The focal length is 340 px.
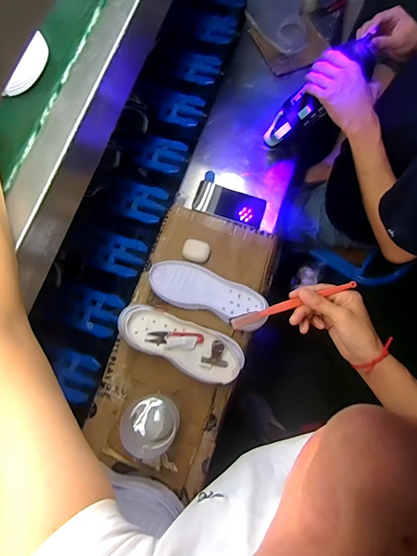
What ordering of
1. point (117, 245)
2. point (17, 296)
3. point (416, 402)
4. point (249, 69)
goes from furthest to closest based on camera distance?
point (249, 69) > point (117, 245) > point (416, 402) > point (17, 296)

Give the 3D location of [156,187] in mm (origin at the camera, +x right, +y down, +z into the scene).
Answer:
(-127, -222, 824)

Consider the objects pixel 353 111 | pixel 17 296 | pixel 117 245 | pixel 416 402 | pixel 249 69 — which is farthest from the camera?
pixel 249 69

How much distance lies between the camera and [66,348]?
71.3 centimetres

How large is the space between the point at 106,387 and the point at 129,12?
2.011ft

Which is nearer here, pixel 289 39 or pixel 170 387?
pixel 170 387

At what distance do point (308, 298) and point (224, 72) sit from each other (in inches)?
30.02

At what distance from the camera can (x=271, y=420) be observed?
1297mm

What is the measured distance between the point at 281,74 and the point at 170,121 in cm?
31.0

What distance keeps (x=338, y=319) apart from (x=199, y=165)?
1.797 ft

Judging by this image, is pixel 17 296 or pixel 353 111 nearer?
pixel 17 296

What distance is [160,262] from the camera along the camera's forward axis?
707 mm

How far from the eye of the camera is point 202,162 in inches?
32.26

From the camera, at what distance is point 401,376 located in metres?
0.41

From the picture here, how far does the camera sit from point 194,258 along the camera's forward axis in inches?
28.00

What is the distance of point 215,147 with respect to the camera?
831 mm

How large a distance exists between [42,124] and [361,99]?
519 mm

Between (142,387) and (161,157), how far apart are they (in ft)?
1.82

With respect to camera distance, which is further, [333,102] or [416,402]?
[333,102]

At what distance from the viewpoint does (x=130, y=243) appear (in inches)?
31.44

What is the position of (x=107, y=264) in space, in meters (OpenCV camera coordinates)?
(-0.233, -0.031, 0.776)

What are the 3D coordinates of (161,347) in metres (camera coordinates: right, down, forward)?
(-0.087, 0.127, 0.618)

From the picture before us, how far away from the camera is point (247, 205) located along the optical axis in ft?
2.54
